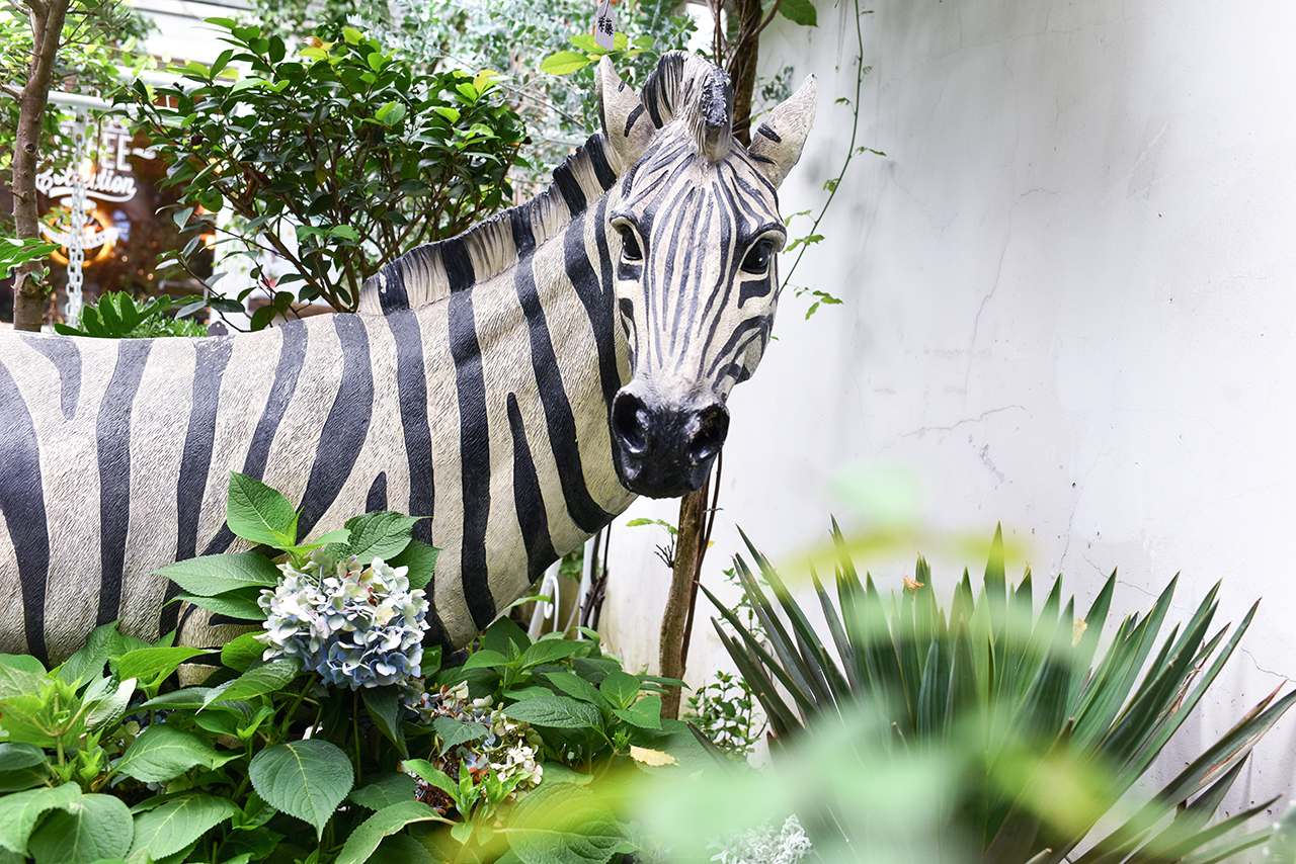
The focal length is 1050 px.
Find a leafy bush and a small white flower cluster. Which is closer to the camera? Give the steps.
Leafy bush: pixel (328, 158), depth ≈ 174.1 cm
Small white flower cluster: pixel (346, 620), depth ≈ 102.2 cm
Comparison: 102.2 < 174.1
Answer: small white flower cluster
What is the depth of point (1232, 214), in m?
1.080
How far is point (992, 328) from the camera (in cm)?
138.8
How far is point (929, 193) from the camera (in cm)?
154.4
